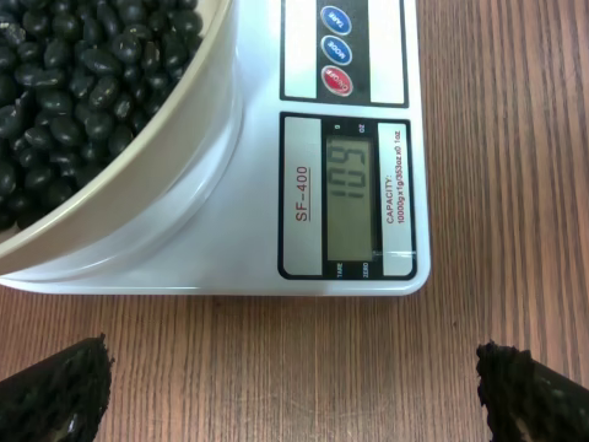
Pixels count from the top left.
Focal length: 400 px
How far from the surface at (425,372) is the surface at (134,19)?
Answer: About 17.8 centimeters, straight-line.
How far is the surface at (79,28) away from the surface at (377,114)?
Answer: Around 11.6 centimeters.
At what distance from the camera does the surface at (234,186) appear?
Answer: 15.7 centimeters or so.
